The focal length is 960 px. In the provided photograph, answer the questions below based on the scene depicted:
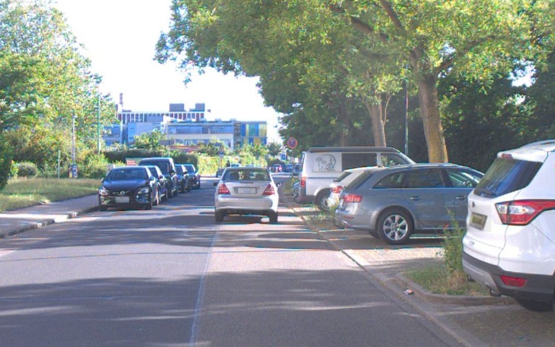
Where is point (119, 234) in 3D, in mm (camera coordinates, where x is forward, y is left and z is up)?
(20253, 3356, -1229)

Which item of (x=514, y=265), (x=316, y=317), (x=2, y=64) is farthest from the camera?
(x=2, y=64)

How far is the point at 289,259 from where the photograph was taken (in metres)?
15.3

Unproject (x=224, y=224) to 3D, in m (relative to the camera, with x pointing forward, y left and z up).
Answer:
(23.81, 1.33, -1.20)

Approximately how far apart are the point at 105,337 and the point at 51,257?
23.8 feet

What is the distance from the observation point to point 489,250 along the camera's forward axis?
896cm

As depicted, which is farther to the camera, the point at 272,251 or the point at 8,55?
the point at 8,55

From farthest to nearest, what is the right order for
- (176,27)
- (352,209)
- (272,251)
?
(176,27)
(352,209)
(272,251)

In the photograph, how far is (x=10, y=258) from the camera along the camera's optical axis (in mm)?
15148

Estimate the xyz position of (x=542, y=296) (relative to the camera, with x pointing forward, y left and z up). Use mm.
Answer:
(10056, -2712, -1202)

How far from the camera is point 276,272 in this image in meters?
13.4

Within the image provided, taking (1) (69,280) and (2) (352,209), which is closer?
(1) (69,280)

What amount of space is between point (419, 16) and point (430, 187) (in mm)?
6893

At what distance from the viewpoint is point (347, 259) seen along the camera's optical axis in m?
15.6

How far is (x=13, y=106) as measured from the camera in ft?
244

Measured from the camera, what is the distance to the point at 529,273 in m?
8.65

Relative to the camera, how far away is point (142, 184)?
107 feet

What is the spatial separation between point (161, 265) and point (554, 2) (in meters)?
13.6

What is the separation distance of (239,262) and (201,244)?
341cm

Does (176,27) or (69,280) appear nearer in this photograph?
(69,280)

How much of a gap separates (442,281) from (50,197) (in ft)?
88.2

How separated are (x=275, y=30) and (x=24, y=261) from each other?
11224 millimetres

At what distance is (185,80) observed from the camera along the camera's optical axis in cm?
3396
